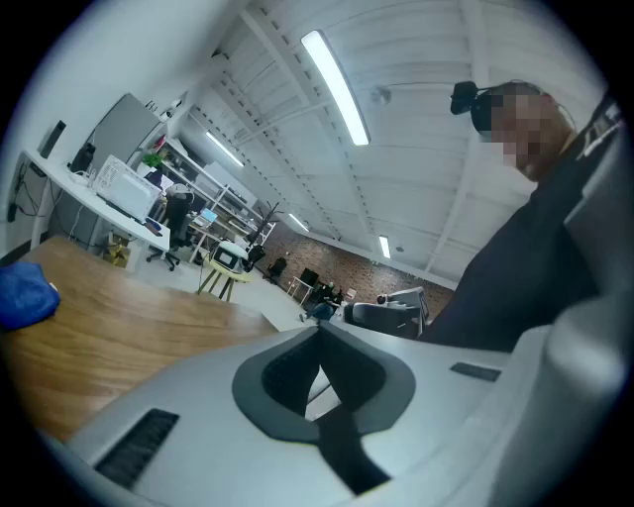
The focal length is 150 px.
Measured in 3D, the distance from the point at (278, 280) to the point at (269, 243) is 215 centimeters.
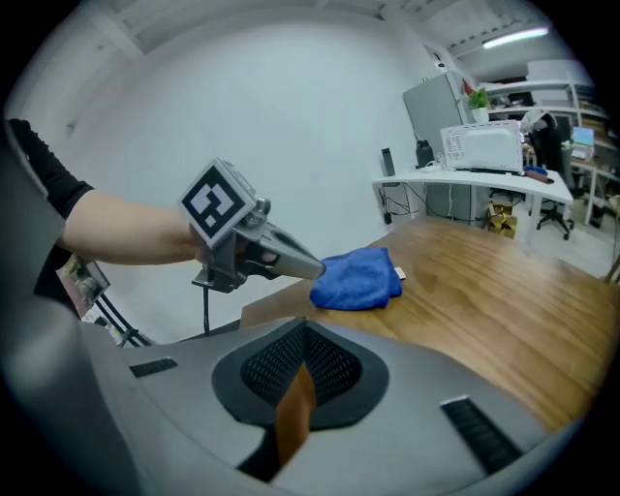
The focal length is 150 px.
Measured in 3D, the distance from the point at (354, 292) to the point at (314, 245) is 92 centimeters.
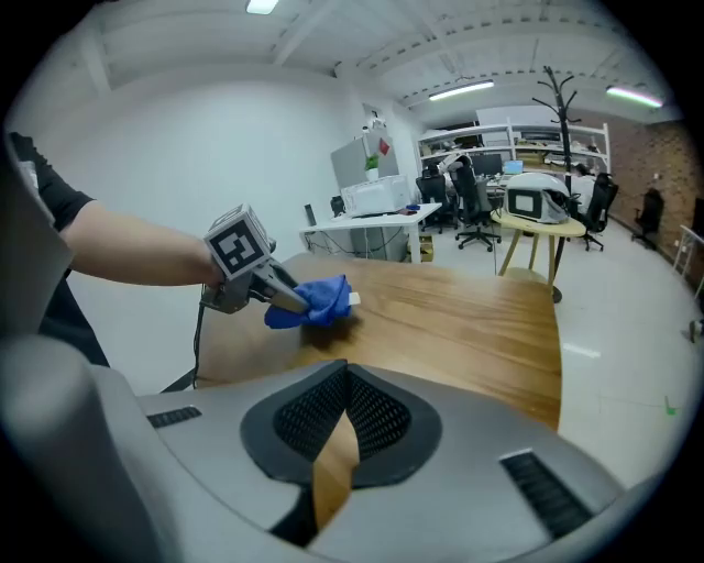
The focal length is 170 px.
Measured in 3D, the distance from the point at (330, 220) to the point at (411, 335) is 159 centimeters.
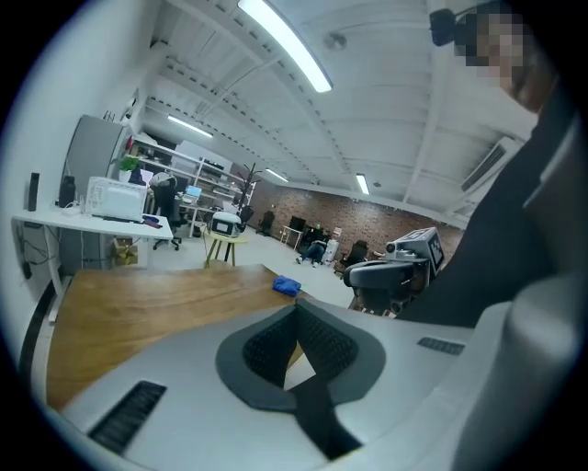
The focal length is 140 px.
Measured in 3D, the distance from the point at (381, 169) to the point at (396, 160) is 58 centimeters.
